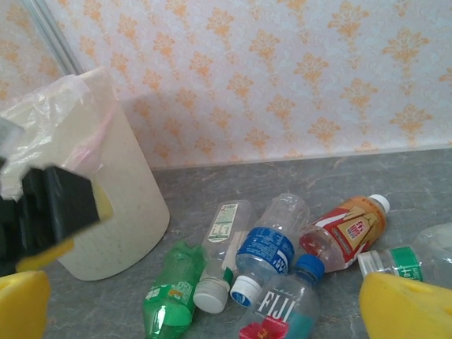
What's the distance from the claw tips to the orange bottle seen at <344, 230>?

About 29.2 centimeters

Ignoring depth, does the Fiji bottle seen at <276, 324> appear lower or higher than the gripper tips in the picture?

Lower

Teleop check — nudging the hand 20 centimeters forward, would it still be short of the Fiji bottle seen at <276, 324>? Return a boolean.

False

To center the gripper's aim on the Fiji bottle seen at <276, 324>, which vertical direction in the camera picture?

Down

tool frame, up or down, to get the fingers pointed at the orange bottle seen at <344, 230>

Down

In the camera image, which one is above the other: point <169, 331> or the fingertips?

The fingertips

